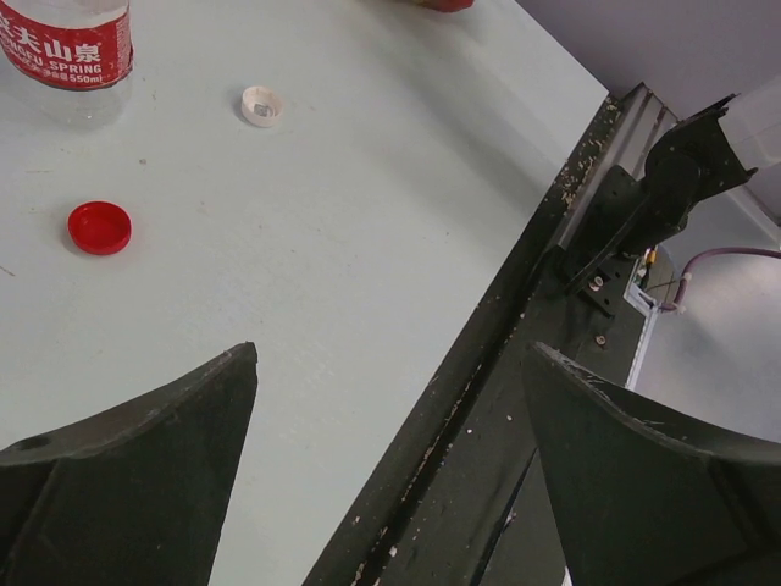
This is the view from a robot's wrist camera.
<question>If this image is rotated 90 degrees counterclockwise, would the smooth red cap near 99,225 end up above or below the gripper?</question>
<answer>Below.</answer>
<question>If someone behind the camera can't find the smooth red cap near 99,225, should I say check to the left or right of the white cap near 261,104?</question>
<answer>Left.</answer>
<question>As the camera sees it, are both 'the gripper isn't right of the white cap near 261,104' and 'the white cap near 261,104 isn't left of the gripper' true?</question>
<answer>No.</answer>
